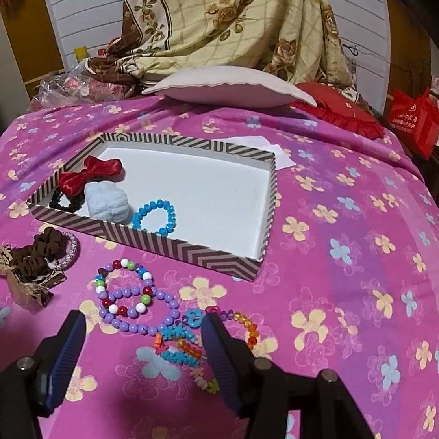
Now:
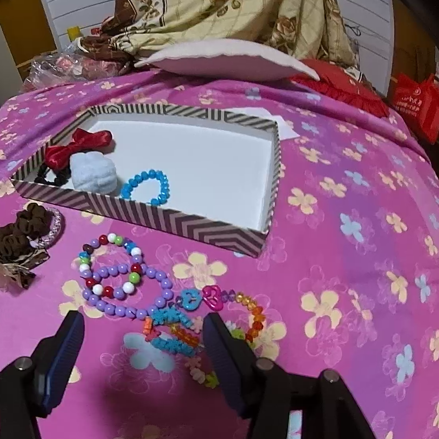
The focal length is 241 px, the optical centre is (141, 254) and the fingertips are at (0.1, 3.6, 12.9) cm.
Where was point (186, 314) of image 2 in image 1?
[190, 331]
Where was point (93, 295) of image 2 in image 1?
[109, 314]
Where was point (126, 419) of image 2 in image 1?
[138, 422]
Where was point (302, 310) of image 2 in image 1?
[292, 326]
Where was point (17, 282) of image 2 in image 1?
[37, 300]
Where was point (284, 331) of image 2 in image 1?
[275, 345]
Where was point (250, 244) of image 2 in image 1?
[247, 270]
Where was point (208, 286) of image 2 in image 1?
[210, 306]
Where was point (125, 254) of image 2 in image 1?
[136, 277]
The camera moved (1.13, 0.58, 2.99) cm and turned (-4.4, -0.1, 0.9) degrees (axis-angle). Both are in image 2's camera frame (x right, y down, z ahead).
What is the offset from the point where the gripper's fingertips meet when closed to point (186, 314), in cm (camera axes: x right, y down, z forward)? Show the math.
In image 1: (190, 331)
Lens distortion: small
With the camera's turn undone = (190, 331) rotated by (4.4, 0.1, -0.9) degrees = (190, 310)
Parallax in x = 190 − 186 = 4 px, too small to triangulate
Estimated depth ≈ 18.6 cm
Right of the camera ≈ 3.6 cm
Down from the camera ≈ 4.8 cm
From the fingertips = (right, down, depth) − fingertips = (3.6, 4.8, 18.6) − (0.1, 3.6, 12.9) = (3.5, 1.2, 5.7) cm
Is that point where the fingertips would close? no
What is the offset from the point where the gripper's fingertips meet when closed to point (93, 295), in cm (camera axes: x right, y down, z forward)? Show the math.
In image 1: (109, 314)
Lens distortion: small
With the camera's turn undone = (109, 314) rotated by (4.4, 0.1, -0.9) degrees = (111, 295)
Parallax in x = 111 − 93 = 18 px
Pixels from centre = 111 − 141 = -30 px
Depth = (focal length × move right − pixels from centre × move ahead) ÷ parallax = (241 × 1.13 − (-30) × 2.99) ÷ 18 = (272.33 − (-89.7)) ÷ 18 = 362.03 ÷ 18 = 20.1 cm
Right of the camera = (x − centre x) × depth ÷ focal length = (93 − 141) × 20.1 ÷ 241 = -4.0 cm
Down from the camera = (y − centre y) × depth ÷ focal length = (295 − 254) × 20.1 ÷ 241 = 3.4 cm
From the fingertips = (right, down, depth) − fingertips = (-4.0, 3.4, 20.1) − (0.1, 3.6, 12.9) = (-4.1, -0.2, 7.2) cm
Is that point where the fingertips would close? no
